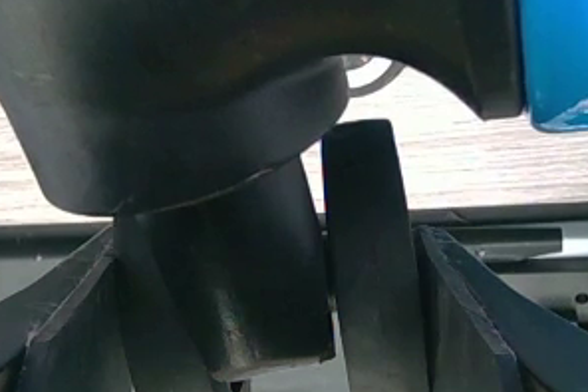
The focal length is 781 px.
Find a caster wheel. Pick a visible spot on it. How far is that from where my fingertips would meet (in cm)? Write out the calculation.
Where the fingertips would meet: pixel (280, 241), depth ~ 14.9 cm
Caster wheel: pixel (364, 267), depth ~ 11.6 cm
Ahead = object depth - fingertip depth = 11.6 - 14.9 = -3.3 cm
Right of the fingertips ~ 1.3 cm
Down from the fingertips ~ 0.0 cm
Total distance = sqrt(ahead**2 + right**2 + down**2) = sqrt((-3.3)**2 + 1.3**2 + 0.0**2) = 3.5 cm
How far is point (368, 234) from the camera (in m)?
0.12
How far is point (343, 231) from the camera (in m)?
0.12
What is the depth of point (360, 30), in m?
0.08
